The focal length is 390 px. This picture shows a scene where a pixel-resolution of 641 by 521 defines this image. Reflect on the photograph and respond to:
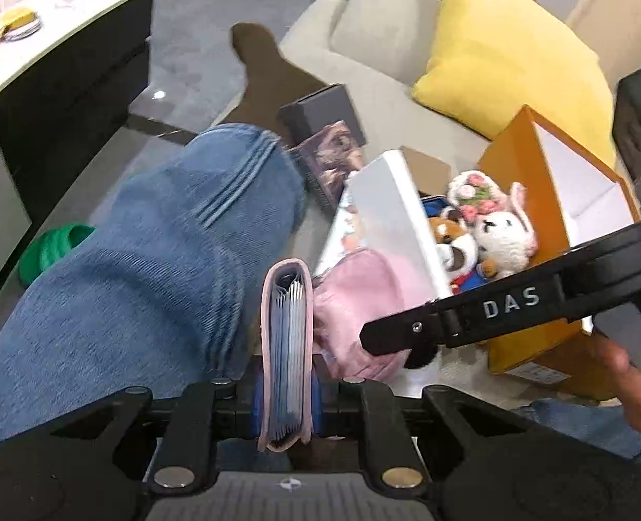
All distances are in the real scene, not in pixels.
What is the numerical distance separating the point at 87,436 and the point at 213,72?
122.4 cm

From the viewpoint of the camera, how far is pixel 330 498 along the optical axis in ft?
0.18

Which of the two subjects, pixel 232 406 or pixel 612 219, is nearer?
pixel 232 406

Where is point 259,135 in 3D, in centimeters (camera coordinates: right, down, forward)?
(-5.0, -10.6, 31.4)

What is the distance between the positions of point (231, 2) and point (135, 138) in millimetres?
996

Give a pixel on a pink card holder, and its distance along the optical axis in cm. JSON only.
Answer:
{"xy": [286, 341], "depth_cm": 13.8}

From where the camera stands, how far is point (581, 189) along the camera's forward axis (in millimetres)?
484

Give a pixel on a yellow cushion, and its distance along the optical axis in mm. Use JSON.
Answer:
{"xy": [506, 65], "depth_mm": 510}

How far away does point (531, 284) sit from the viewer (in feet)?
0.39

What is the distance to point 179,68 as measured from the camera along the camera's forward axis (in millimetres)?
1047

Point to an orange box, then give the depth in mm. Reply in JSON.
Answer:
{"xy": [563, 216], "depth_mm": 304}

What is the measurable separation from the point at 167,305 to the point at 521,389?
345mm

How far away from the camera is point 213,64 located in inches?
43.62

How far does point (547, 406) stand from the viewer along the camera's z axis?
30.2cm

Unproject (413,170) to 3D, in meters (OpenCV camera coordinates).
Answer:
(0.095, -0.090, 0.378)

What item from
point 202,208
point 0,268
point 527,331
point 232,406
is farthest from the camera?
point 0,268

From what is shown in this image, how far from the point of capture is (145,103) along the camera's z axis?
924 millimetres

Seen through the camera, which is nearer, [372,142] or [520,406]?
[520,406]

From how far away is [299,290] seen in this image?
14.5cm

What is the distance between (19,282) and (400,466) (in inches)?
31.07
